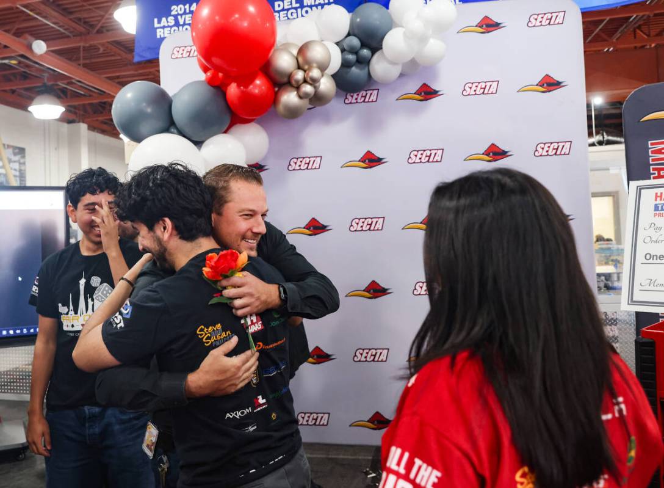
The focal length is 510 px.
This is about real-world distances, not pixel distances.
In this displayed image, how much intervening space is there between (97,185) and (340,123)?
51.4 inches

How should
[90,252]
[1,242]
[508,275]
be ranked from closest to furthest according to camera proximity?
[508,275], [90,252], [1,242]

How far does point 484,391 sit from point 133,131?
2.22 m

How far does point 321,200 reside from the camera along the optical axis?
2.86 m

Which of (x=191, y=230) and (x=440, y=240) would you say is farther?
(x=191, y=230)

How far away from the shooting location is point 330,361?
2840 mm

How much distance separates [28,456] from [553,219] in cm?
436

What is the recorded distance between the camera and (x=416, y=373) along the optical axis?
0.82 meters

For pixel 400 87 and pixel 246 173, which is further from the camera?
pixel 400 87

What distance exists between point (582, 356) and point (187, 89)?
2.19 metres

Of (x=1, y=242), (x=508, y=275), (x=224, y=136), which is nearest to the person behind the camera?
(x=508, y=275)

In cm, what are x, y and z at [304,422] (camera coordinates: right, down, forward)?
(-15, 100, 286)

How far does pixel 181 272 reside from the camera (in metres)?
1.37

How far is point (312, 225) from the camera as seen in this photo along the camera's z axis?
287cm

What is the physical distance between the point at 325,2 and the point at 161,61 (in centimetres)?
117

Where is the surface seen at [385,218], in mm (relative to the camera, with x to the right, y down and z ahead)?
(291, -136, 2783)

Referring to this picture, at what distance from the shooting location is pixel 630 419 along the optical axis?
88 cm

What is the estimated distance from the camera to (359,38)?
2592 millimetres

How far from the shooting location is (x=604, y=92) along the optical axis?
7.25 metres

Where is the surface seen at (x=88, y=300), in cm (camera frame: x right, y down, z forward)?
(-98, 23, 204)

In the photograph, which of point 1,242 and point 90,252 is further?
point 1,242

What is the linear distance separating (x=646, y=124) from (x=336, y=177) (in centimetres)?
148

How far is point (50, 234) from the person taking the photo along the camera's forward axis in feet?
10.8
